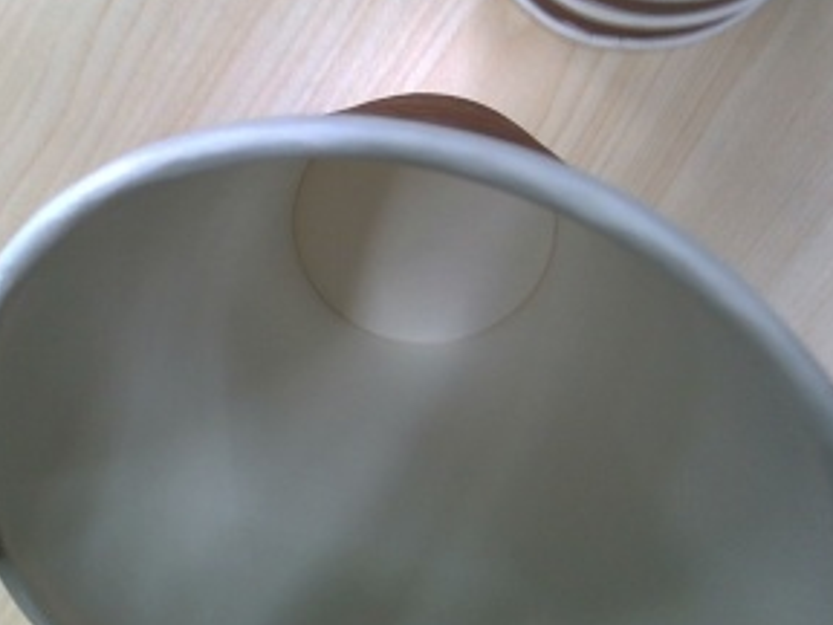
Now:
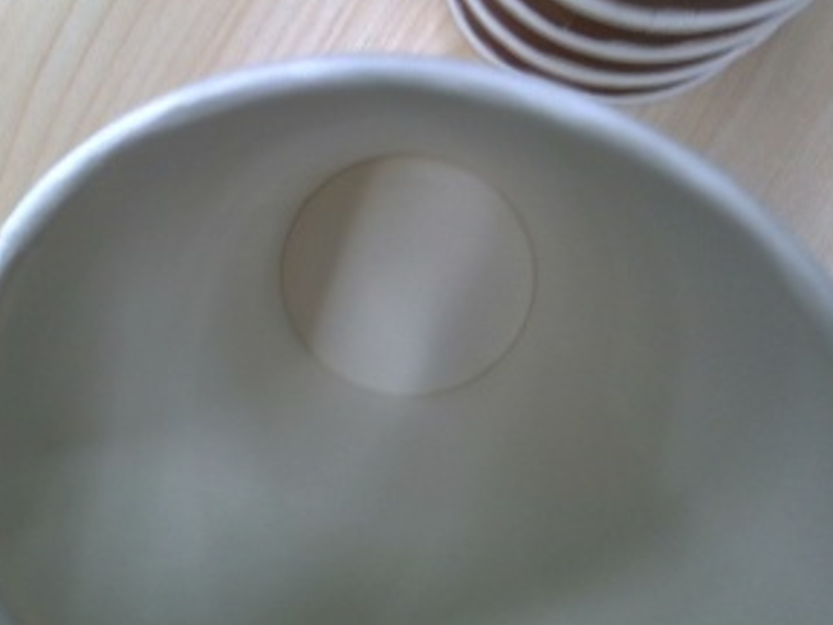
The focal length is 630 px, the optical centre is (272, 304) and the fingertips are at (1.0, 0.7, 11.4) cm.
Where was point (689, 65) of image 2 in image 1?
[717, 3]
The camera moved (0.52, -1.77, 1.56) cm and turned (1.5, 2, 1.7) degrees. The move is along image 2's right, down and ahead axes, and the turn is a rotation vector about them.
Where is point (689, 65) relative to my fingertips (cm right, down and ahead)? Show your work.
Same point in image 1: (717, 3)
Lens distortion: small
With the camera's turn undone = (717, 3) rotated by (-1.5, -2, -1.7) degrees = (671, 17)
Parallax in y = 17 - 65 = -48 px
Pixels from centre = 17 - 304 = -287 px
Depth = (focal length · move down - pixels from centre · move ahead) / parallax = (630 · (-1.77) - (-287) · 1.56) / (-48) = (-1115.1 - (-447.72)) / (-48) = -667.38 / (-48) = 13.9 cm
Right of the camera ≈ 9.3 cm
Down from the camera ≈ -5.4 cm
Offset = (right, down, depth) - fingertips = (9.3, -5.4, 13.9) - (1.0, 0.7, 11.4) = (8.3, -6.1, 2.5) cm
Would closing now pinch that exact spot? no
